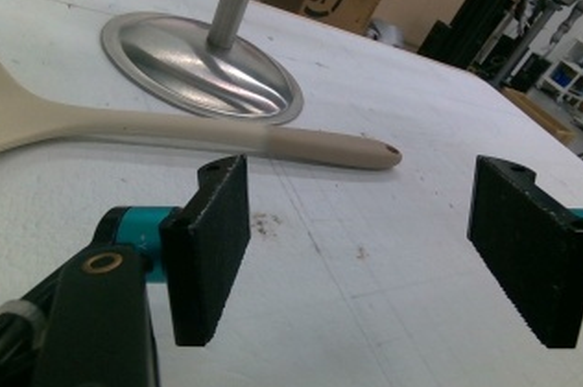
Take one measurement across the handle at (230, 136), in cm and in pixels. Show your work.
Physical size ≈ 21.2 cm
Edge pixels: (58, 116), (401, 156)
Apparent size = √((401 - 58)² + (156 - 116)²) = 345 px
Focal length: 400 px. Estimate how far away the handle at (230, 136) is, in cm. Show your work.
Depth = focal length × physical size / apparent size = 400 × 21.2 / 345 = 24.6 cm
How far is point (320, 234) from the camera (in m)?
0.211
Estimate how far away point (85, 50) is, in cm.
24.3
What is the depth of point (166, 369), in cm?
12.7
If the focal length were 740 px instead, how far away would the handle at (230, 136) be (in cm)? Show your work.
Depth = focal length × physical size / apparent size = 740 × 21.2 / 345 = 45.5 cm
